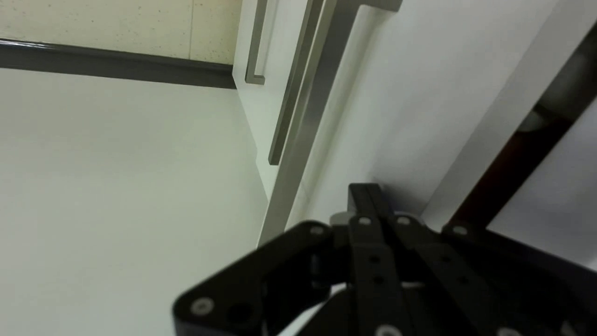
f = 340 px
Is the spot at pixel (430, 207) out past 30 centimetres from the camera? Answer yes or no.
Answer: no
Tell me if the spot at pixel (579, 221) is beyond 30 centimetres from the camera. Answer yes or no.
Answer: no
Which of these two is further from the camera: the spot at pixel (457, 196), the spot at pixel (426, 324)?
Answer: the spot at pixel (457, 196)
What is the depth value of the spot at pixel (529, 225)? No need to be exact. Spell it out.
Answer: fourteen centimetres
Assess if the spot at pixel (18, 13) is at a larger distance from the camera than the spot at pixel (242, 283). Answer yes or no.
Answer: yes
Estimate, in the real 3D scene, the distance from the spot at pixel (430, 207) to the spot at pixel (579, 221). No need to be exact. Spell it out.
Answer: five centimetres
Calculate the distance from the spot at pixel (242, 283) to the spot at pixel (457, 196). No need to be exact. Spell it out.
Answer: ten centimetres
